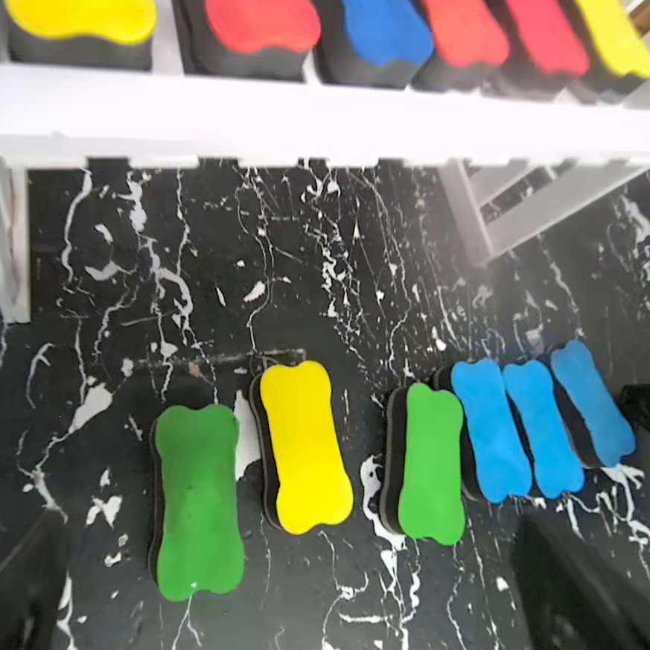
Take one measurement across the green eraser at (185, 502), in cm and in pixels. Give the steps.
Actual span: about 3.4 cm
Endpoints: (156, 503), (236, 502)
Span in the image = sqrt((236 - 156)^2 + (503 - 502)^2) = 80 px
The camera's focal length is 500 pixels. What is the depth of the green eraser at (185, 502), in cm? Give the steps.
Distance from the camera = focal length * actual span / span in the image = 500 * 3.4 / 80 = 21.2 cm
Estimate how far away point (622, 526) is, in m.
0.311
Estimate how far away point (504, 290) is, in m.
0.351
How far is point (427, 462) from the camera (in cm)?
25.7
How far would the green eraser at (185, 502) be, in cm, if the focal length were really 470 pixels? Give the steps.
Distance from the camera = focal length * actual span / span in the image = 470 * 3.4 / 80 = 20.0 cm
